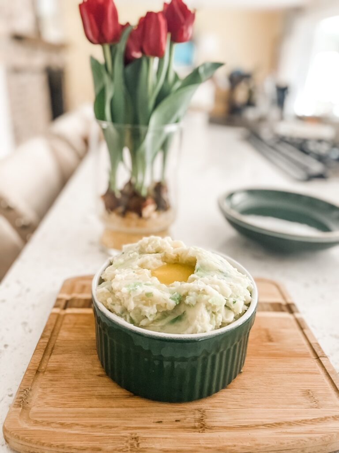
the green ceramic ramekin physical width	99 millimetres
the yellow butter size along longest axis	29 millimetres
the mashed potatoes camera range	348 millimetres
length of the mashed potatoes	98 millimetres
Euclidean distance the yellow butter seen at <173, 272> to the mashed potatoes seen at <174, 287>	25 millimetres
